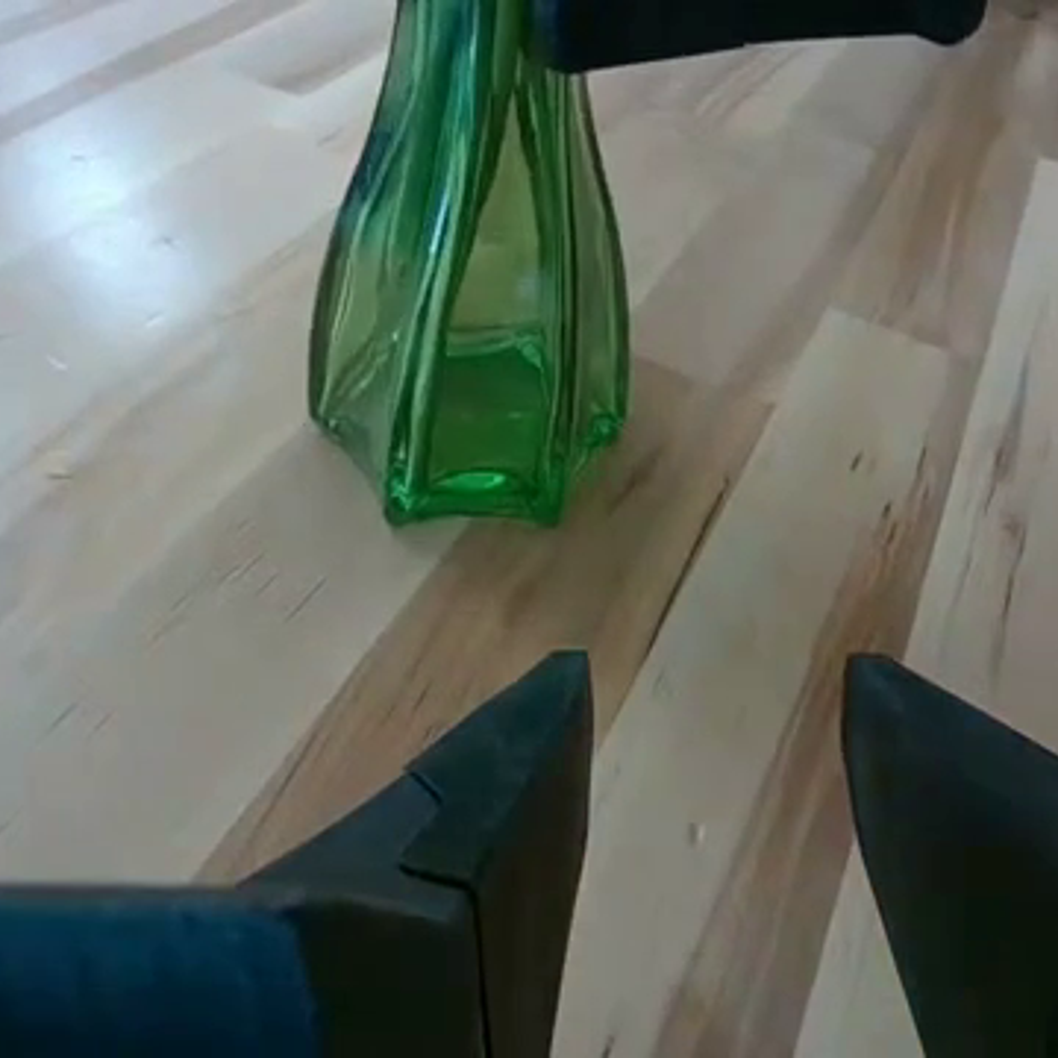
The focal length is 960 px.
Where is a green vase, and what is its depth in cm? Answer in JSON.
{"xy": [468, 342], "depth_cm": 16.5}
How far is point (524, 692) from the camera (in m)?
0.091
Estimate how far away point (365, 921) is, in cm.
3.8
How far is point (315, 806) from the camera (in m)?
0.148
